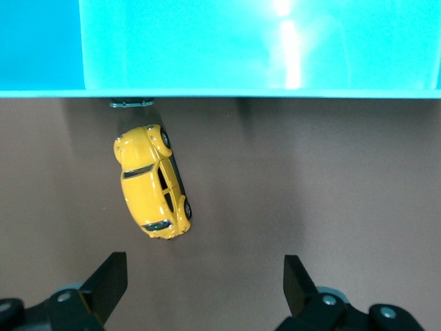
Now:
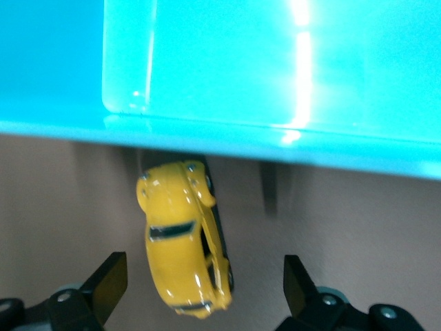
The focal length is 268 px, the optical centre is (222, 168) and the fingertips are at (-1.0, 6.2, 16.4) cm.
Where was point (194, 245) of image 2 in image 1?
[153, 180]
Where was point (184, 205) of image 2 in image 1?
[146, 154]
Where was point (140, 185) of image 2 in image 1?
[115, 144]
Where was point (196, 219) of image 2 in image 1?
[155, 163]
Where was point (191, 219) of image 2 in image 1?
[151, 163]
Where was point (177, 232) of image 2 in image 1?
[141, 172]
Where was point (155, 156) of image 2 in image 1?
[127, 124]
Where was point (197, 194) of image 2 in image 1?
[156, 146]
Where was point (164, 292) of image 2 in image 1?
[135, 215]
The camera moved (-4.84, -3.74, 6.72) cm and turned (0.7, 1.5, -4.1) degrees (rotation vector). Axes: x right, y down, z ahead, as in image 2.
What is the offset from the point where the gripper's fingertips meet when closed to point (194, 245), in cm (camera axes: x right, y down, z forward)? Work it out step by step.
In image 1: (153, 180)
Lens distortion: small
Without the rotation = (153, 180) rotated by (-0.7, -1.5, 4.1) degrees = (145, 178)
Shift in y = 178 - 245 = -67 px
Pixels from centre = 178 - 168 = 10 px
Depth = (focal length × move down - pixels from centre × move ahead) / shift = (268 × (-3.74) - 10 × 6.72) / (-67) = (-1002.32 - 67.2) / (-67) = -1069.52 / (-67) = 16.0 cm
Right of the camera = (x - centre x) × depth / focal length = (194 - 222) × 16.0 / 268 = -1.7 cm
Down from the camera = (y - centre y) × depth / focal length = (245 - 168) × 16.0 / 268 = 4.6 cm
From the fingertips = (right, down, depth) - fingertips = (-1.7, 4.6, 16.0) - (-1.0, 6.2, 16.4) = (-0.7, -1.6, -0.4) cm
Between the fingers? maybe
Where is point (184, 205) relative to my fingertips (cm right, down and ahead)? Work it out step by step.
In image 1: (146, 154)
Lens distortion: small
Without the rotation = (146, 154) rotated by (-0.7, -1.5, 4.1) degrees = (140, 151)
Shift in y = 151 - 205 = -54 px
Pixels from centre = 151 - 168 = -17 px
Depth = (focal length × move down - pixels from centre × move ahead) / shift = (268 × (-3.74) - (-17) × 6.72) / (-54) = (-1002.32 - (-114.24)) / (-54) = -888.08 / (-54) = 16.4 cm
Right of the camera = (x - centre x) × depth / focal length = (184 - 222) × 16.4 / 268 = -2.3 cm
Down from the camera = (y - centre y) × depth / focal length = (205 - 168) × 16.4 / 268 = 2.3 cm
From the fingertips = (right, down, depth) - fingertips = (-2.3, 2.3, 16.4) - (-1.0, 6.2, 16.4) = (-1.3, -3.9, 0.0) cm
Between the fingers? no
